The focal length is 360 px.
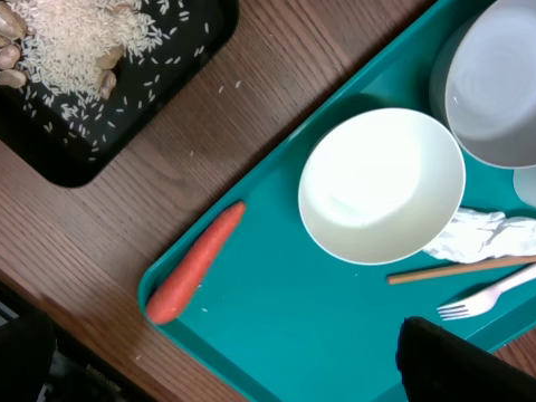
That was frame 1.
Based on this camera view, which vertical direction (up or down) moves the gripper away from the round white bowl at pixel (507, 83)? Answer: Down
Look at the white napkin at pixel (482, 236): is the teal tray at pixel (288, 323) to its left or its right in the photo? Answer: Left
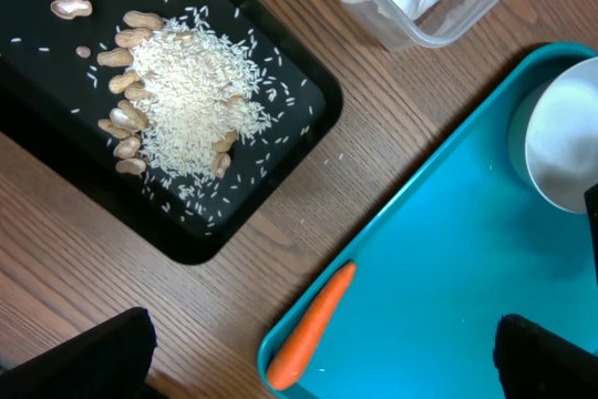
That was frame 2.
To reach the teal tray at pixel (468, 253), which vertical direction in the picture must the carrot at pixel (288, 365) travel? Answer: Up
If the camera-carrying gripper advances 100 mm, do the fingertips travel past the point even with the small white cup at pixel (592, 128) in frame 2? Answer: No
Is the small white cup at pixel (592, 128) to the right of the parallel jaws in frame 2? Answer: Yes
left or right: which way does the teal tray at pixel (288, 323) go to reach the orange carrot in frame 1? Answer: Left
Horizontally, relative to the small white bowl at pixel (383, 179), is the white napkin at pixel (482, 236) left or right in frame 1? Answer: Right
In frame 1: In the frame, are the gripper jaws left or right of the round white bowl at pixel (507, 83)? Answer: Left
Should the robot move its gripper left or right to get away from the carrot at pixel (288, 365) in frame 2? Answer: Right
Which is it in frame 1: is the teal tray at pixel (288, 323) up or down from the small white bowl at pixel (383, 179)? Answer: Down
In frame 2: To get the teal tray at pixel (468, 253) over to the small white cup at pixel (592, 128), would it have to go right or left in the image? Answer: Right
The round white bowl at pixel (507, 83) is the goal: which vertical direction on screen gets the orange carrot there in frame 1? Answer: Up
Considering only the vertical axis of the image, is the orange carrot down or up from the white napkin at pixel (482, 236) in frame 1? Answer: Down
